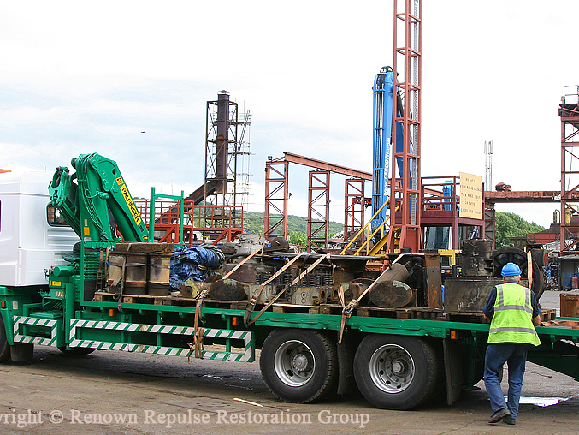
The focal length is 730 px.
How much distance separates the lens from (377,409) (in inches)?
348

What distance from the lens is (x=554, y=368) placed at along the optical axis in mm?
8789

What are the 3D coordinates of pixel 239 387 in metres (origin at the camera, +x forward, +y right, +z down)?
(10.78, -0.73, 2.50)

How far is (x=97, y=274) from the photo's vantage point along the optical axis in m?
11.9

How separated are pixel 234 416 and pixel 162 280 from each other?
9.88 ft

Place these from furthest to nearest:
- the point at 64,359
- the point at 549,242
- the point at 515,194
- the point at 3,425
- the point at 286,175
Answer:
the point at 549,242
the point at 515,194
the point at 286,175
the point at 64,359
the point at 3,425

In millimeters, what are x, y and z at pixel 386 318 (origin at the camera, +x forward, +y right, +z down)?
(8799, 1170, 1226)

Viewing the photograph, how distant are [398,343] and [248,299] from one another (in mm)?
2325

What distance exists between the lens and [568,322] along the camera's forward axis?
894cm

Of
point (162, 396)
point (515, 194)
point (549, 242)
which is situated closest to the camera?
point (162, 396)

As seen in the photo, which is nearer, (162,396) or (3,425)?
(3,425)

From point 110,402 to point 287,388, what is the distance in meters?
2.24

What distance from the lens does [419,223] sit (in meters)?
23.7

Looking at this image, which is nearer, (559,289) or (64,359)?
(64,359)

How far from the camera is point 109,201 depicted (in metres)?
12.5

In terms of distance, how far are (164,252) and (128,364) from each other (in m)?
3.15

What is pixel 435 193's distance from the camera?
95.3 ft

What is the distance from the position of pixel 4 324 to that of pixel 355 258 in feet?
19.9

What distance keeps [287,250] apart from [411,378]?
13.5 feet

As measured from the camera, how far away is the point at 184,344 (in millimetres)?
10911

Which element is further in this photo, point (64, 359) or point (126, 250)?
point (64, 359)

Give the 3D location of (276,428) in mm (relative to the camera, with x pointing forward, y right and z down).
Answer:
(7832, -136, 2253)

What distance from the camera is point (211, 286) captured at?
10.2m
